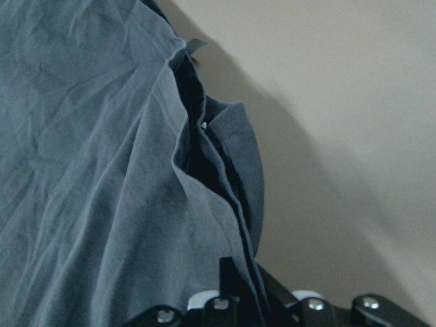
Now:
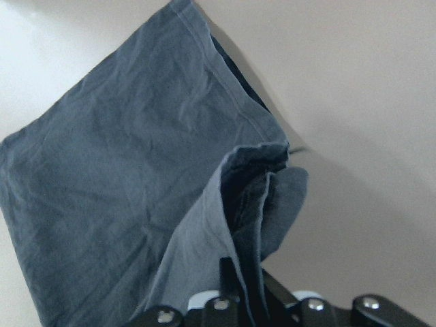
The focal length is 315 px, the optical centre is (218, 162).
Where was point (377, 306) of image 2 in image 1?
on the gripper
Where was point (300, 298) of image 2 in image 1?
on the gripper
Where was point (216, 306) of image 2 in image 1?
on the gripper
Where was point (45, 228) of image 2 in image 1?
out of view
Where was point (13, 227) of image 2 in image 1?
out of view
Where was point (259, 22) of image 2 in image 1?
out of view
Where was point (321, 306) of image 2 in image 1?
on the gripper
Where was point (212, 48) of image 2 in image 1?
out of view
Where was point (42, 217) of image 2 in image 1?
out of view
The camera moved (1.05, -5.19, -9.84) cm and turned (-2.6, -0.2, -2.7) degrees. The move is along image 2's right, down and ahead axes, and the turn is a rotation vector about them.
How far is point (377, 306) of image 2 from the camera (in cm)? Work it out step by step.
In image 1: it moves with the camera, so can't triangulate
Estimated depth ~ 10.6 cm
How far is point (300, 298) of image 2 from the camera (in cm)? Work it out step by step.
In image 1: it moves with the camera, so can't triangulate
Estimated depth ~ 11.2 cm
